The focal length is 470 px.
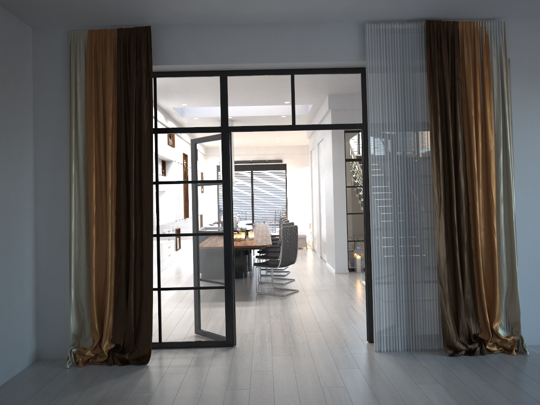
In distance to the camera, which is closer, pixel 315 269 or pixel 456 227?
pixel 456 227

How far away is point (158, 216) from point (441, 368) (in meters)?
2.86

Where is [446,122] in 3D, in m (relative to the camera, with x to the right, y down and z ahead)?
(1.61, -0.62, 4.27)

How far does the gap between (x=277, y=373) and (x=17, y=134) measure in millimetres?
3010

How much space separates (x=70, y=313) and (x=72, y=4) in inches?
105

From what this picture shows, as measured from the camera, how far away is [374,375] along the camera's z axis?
3737mm

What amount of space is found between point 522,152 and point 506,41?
1.06 metres

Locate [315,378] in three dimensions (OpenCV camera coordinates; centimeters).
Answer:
(36, 149, 369)

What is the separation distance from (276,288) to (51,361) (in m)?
3.79

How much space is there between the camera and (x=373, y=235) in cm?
432

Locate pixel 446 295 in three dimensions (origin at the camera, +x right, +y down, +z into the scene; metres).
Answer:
(1.57, 0.93, 4.15)

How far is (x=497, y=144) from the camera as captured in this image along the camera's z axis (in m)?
4.33

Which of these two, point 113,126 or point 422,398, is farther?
point 113,126

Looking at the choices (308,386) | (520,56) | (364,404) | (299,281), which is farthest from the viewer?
(299,281)

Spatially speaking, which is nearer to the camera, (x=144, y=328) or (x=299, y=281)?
(x=144, y=328)

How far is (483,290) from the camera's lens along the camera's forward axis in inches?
165

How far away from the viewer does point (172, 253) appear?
4.56m

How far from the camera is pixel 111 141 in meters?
4.25

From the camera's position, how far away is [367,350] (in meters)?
4.34

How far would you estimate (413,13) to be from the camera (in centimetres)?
423

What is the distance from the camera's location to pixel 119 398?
3.42 m

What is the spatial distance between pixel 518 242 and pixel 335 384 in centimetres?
225

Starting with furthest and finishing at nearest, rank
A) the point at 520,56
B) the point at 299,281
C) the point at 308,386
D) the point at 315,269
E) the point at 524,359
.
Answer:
the point at 315,269
the point at 299,281
the point at 520,56
the point at 524,359
the point at 308,386
